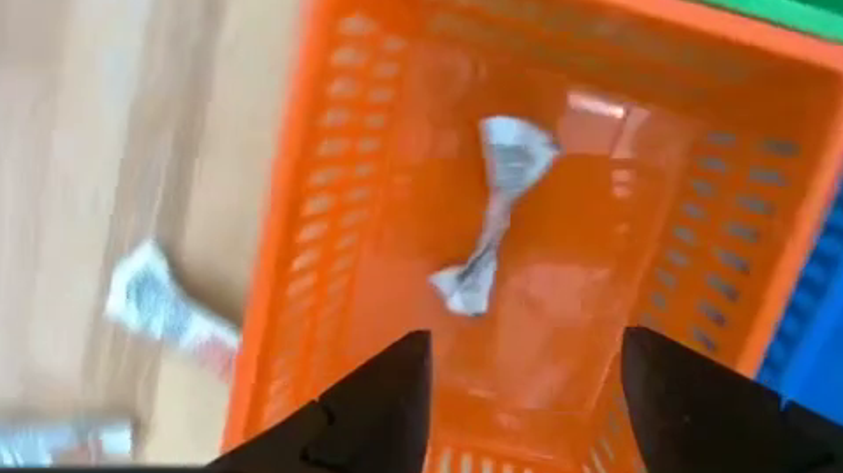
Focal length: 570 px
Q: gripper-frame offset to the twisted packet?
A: 0 cm to the left, 1 cm up and 7 cm forward in the hand's frame.
